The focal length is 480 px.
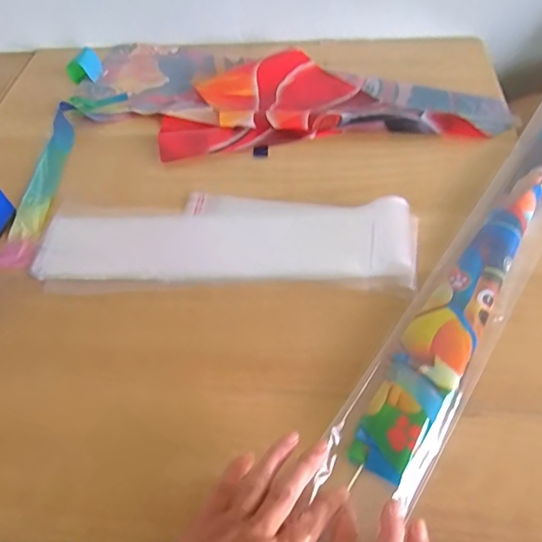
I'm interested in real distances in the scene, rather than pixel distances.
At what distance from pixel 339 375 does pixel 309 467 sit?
10.5 centimetres

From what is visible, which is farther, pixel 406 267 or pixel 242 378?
pixel 406 267

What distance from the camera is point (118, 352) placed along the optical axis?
1.499ft

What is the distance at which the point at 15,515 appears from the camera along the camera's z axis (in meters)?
0.39

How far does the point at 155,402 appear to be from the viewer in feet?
1.42

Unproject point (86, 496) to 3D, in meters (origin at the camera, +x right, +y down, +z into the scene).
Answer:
(-0.153, 0.188, 0.398)

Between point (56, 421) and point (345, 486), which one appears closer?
point (345, 486)

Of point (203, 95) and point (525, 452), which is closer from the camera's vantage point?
point (525, 452)

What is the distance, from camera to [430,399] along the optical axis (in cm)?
40.8

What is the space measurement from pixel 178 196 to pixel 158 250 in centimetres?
9.5

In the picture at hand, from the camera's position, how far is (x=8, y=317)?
1.686ft

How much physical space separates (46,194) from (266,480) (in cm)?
47.4

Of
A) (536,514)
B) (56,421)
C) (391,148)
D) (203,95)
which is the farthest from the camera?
(203,95)

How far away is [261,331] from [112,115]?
0.45 metres

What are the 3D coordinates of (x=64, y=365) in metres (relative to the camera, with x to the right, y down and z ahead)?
(-0.198, 0.090, 0.459)

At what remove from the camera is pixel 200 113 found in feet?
2.29

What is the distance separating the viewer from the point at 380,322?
1.528 feet

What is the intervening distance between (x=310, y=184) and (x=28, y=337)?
0.38m

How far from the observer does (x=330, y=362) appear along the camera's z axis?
0.45m

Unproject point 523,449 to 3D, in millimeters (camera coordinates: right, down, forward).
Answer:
(210, 149, 397)

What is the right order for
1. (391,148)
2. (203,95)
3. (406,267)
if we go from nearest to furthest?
(406,267), (391,148), (203,95)

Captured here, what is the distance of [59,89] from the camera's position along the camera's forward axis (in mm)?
781

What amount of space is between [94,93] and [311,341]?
0.55 meters
